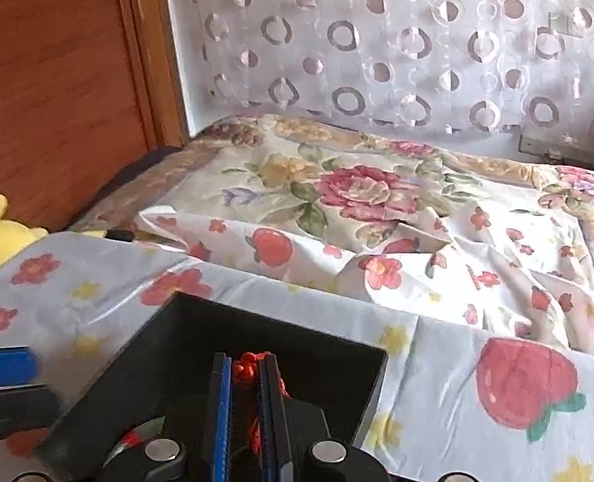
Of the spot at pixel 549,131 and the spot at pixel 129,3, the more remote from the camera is the spot at pixel 549,131.
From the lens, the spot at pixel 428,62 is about 171 centimetres away.
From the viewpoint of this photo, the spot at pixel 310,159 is 116 centimetres away.
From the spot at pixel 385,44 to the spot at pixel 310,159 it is 94 centimetres.
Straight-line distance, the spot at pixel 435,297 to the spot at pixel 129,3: 111 centimetres.
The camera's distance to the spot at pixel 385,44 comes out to 173 centimetres.
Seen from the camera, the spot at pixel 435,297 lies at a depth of 57 centimetres.
